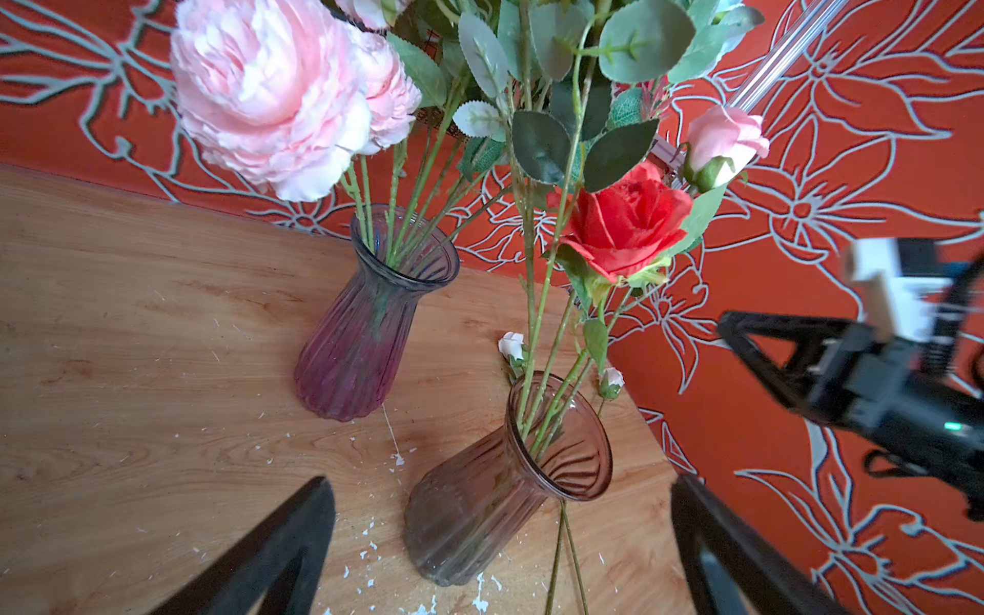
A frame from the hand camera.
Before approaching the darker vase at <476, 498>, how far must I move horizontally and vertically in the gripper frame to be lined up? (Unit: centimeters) left: 1.7, down: 18.1
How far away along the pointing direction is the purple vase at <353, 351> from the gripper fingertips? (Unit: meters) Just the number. 0.217
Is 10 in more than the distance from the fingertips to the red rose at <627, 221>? Yep
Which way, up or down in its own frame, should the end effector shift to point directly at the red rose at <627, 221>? up
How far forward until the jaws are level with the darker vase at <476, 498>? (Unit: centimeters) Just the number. 12.4
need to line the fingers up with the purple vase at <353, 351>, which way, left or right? left
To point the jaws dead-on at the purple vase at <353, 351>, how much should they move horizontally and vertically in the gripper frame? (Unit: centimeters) left: 13.9, down: 10.7
